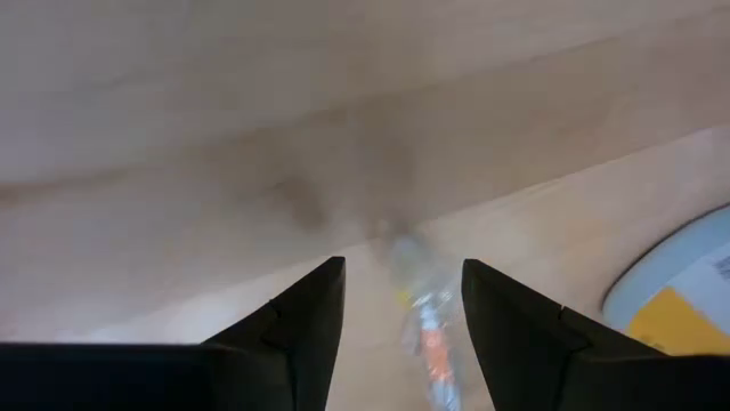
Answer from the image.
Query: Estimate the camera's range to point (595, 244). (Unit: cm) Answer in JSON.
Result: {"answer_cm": 16.9}
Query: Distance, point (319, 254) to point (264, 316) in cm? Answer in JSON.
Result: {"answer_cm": 4.7}
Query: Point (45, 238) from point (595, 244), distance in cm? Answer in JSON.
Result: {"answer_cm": 19.8}
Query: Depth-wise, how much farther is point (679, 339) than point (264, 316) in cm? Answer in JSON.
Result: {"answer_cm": 11.0}
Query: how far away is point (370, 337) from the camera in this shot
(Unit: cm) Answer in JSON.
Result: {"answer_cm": 15.8}
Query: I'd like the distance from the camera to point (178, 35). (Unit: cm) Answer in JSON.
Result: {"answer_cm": 6.6}
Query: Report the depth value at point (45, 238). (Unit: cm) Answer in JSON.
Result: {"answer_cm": 8.3}
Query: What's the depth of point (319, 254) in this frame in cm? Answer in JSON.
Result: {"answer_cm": 11.5}
